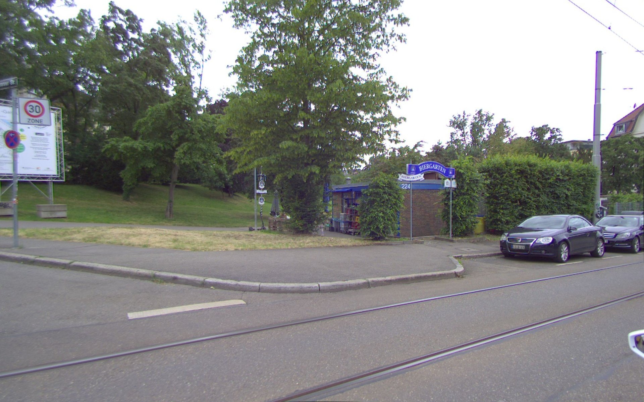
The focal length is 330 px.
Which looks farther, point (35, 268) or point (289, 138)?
point (289, 138)

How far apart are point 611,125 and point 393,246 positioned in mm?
76538

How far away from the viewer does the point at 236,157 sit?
44.6ft

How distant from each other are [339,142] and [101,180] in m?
23.6

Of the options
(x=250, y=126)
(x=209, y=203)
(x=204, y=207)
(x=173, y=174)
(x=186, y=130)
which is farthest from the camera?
(x=209, y=203)

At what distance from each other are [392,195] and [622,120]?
74.8 m

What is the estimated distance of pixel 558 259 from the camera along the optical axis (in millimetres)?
9809

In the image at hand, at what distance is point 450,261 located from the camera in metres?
8.43

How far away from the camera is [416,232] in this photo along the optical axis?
1638 centimetres

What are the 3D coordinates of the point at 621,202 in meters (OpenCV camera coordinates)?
(24.71, -0.09, 27.47)

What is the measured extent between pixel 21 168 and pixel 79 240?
35.3ft

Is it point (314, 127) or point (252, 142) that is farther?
point (252, 142)

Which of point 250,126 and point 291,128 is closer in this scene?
point 250,126

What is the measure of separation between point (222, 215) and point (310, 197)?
1652cm

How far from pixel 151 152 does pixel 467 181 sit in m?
20.1

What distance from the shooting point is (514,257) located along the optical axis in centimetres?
1042

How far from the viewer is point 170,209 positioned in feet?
83.7

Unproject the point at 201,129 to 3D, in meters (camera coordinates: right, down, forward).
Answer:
(-7.39, -4.24, 19.78)

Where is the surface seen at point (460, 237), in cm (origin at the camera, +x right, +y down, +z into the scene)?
(548, 132, 1331)

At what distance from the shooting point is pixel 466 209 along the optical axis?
1376 centimetres

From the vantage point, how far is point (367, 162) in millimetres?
30305

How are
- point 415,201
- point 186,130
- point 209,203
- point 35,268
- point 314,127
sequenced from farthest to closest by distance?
point 209,203, point 186,130, point 415,201, point 314,127, point 35,268

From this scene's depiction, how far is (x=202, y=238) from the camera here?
1036 cm
